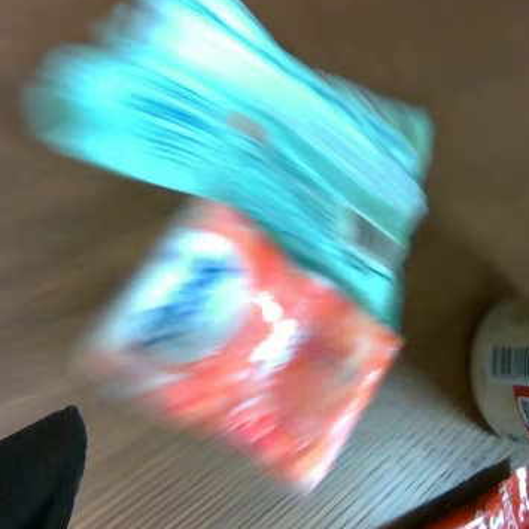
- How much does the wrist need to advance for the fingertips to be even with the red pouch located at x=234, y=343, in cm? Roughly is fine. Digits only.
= 4
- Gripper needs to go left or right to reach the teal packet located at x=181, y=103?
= left
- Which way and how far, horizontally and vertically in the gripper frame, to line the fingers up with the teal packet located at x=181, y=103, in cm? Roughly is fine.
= 4 left, 5 up
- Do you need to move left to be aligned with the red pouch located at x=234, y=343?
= yes
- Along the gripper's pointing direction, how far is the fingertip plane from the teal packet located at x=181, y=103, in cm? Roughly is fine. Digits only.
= 7
